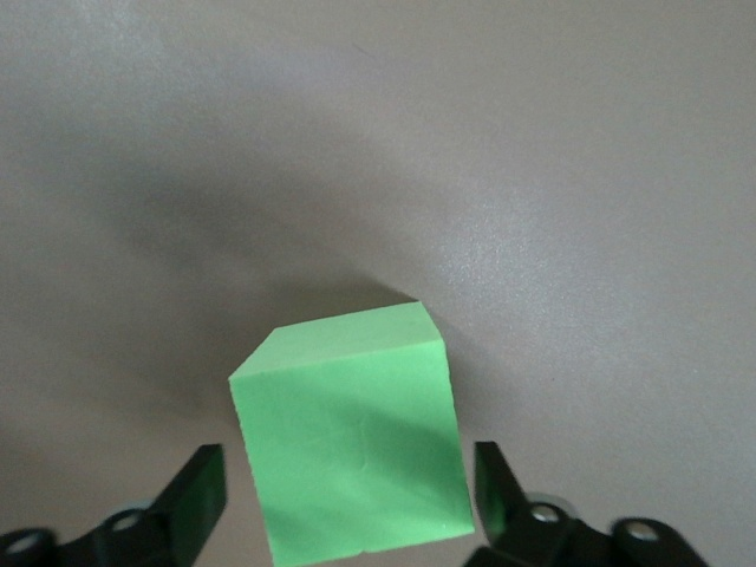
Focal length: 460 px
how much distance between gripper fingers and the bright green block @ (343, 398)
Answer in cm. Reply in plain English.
The straight-line distance between the gripper tips and the bright green block @ (343, 398) is 5.0 centimetres.
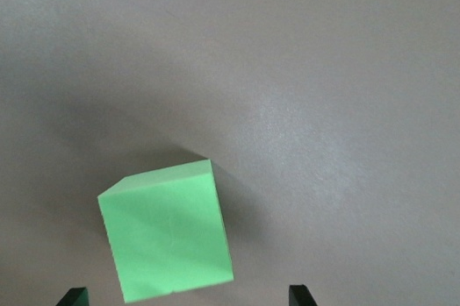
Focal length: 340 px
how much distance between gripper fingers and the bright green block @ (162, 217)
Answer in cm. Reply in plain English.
The straight-line distance between the gripper tips and the bright green block @ (162, 217) is 3.8 centimetres.
